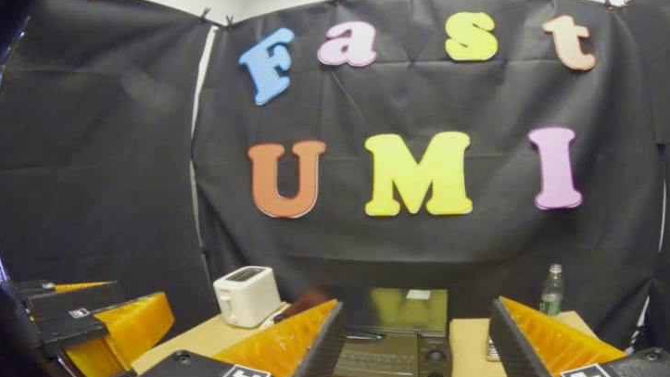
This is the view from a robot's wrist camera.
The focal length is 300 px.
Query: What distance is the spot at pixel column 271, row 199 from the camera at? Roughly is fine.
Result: About 1.08 m
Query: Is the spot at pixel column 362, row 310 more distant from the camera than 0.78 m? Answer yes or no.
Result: No
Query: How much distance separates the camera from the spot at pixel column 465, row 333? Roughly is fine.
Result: About 0.67 m
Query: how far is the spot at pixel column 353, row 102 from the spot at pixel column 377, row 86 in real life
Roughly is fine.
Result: About 0.11 m
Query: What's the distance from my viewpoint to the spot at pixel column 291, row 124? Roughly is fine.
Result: About 1.07 m
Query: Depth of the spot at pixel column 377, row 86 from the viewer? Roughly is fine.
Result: About 0.98 m
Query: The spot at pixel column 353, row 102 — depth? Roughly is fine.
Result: About 1.02 m
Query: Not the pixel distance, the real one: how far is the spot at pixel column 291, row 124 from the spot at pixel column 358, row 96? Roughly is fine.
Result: About 0.27 m
